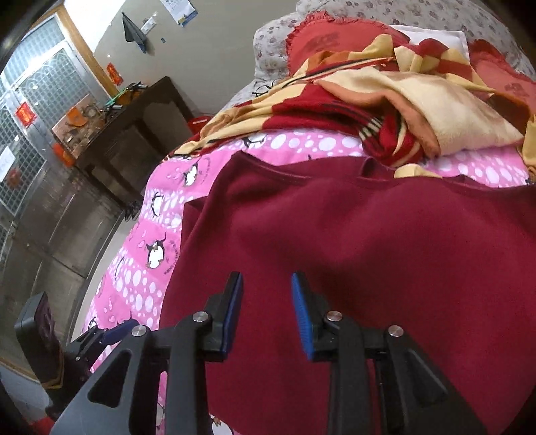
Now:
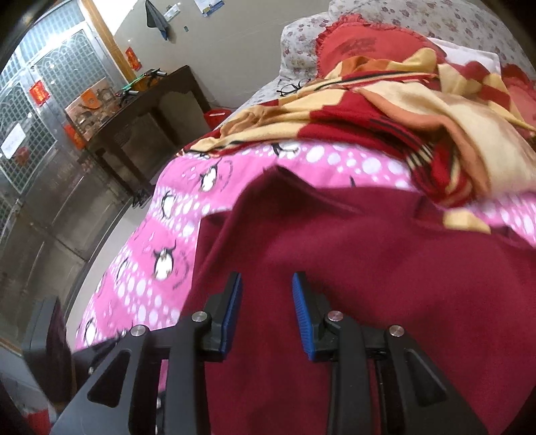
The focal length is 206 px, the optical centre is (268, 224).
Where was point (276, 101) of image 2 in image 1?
[250, 102]
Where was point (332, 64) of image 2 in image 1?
[300, 61]
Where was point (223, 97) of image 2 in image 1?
[205, 105]
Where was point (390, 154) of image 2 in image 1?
[344, 132]
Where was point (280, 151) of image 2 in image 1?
[250, 143]
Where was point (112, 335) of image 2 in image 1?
[113, 327]
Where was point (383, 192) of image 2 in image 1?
[333, 161]
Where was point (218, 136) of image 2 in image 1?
[198, 139]
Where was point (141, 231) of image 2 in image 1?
[135, 231]
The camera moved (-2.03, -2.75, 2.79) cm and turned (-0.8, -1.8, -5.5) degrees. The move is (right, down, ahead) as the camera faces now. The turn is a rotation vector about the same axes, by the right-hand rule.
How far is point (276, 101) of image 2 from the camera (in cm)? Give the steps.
Match in image 1: (250, 102)
Lens distortion: too large to triangulate
Estimated depth ≈ 39.3 cm
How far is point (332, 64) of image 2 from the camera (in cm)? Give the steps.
Match in image 1: (300, 61)
Lens distortion: too large to triangulate
Estimated depth ≈ 41.1 cm
